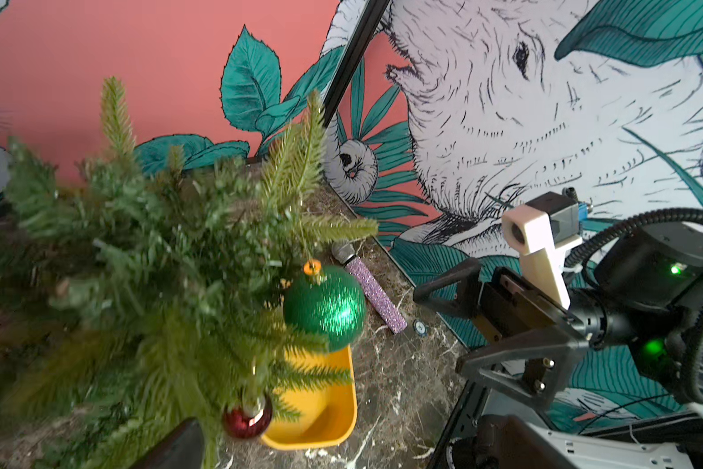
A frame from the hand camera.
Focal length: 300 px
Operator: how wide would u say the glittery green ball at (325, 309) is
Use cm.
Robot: Approximately 5.5 centimetres
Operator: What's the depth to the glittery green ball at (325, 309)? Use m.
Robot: Approximately 0.190 metres
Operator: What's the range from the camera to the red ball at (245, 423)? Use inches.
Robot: Approximately 6.5 inches
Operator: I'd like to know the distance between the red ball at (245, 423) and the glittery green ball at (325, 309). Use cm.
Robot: Approximately 7.3 centimetres
